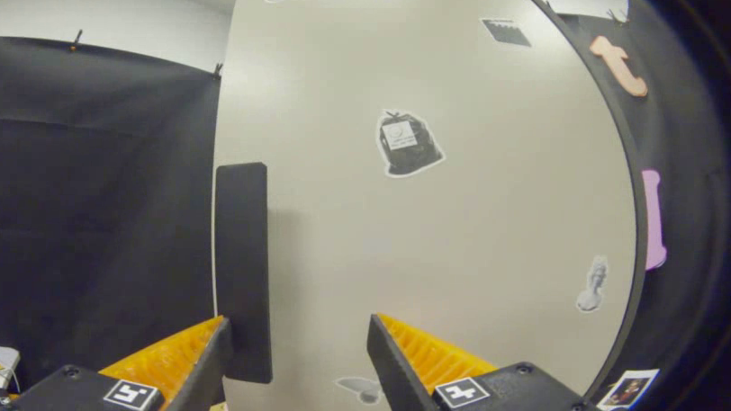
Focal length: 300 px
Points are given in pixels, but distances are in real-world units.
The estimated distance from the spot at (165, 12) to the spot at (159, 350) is 74.8 in.
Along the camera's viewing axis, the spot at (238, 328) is 5.8 in out.
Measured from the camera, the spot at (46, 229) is 8.6 in away.
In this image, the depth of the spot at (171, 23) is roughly 39.8 in.
